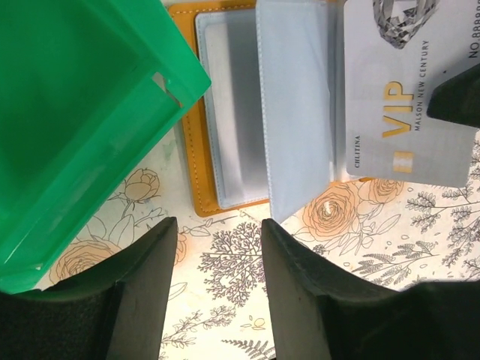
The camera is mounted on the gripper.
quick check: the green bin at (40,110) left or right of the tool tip Left, as far as I can tell.
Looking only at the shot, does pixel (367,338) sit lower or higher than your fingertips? In the shot, pixel (367,338) appears lower than the fingertips.
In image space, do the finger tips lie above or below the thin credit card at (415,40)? The finger tips appear below the thin credit card at (415,40) in the image.
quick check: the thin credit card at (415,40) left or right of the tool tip Right, as far as I can tell.
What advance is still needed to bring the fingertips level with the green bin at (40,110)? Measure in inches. Something like 1.4 in.
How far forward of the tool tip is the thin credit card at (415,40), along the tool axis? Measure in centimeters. I'd say 4.5 cm.
